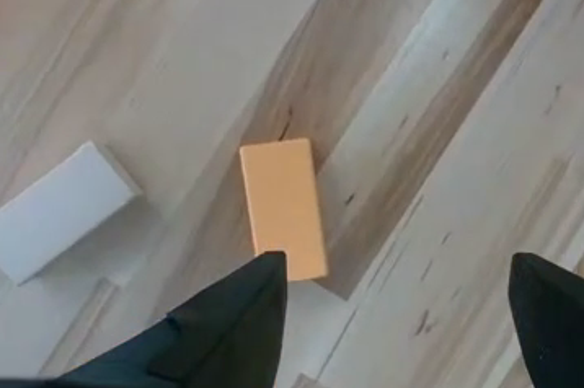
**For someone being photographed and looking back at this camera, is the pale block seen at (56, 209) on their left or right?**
Right.

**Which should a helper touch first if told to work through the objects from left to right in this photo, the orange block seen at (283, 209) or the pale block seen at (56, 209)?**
The pale block.

